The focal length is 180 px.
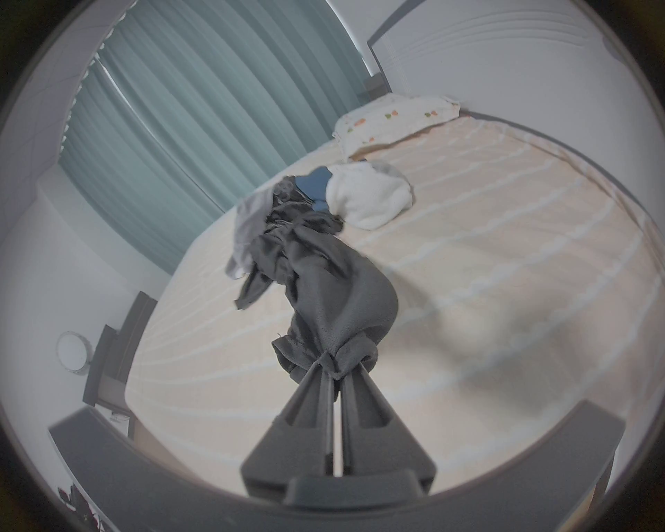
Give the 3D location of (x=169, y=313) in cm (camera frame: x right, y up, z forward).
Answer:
(-76.9, -22.5, 65.3)

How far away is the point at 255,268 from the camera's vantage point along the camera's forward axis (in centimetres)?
39.7

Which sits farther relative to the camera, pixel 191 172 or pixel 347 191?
pixel 191 172

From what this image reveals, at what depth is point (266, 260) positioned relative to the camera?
1.114 ft

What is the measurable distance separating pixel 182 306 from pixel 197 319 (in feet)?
0.833

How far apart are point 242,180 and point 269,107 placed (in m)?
0.657

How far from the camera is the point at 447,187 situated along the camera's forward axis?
0.275 m

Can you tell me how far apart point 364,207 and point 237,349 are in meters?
0.350

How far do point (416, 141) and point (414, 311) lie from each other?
0.519 meters

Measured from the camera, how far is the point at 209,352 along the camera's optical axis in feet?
1.112

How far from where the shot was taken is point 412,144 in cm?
43.7

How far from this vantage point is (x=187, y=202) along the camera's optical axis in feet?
4.706

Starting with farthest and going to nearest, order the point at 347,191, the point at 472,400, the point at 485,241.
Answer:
the point at 347,191 > the point at 485,241 > the point at 472,400

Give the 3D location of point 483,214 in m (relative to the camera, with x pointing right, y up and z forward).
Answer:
(0.223, 0.077, 0.209)

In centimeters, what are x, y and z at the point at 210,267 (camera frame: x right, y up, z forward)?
(-49.8, -0.6, 65.0)

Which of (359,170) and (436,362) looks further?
(359,170)

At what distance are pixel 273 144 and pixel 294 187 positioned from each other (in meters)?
1.181

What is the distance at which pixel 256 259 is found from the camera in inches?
14.46

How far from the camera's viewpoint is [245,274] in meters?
0.448

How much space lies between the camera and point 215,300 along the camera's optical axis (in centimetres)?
45.7

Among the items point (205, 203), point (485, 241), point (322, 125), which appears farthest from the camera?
point (205, 203)

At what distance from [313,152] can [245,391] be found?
118.4 centimetres

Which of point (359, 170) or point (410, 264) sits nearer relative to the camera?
point (410, 264)
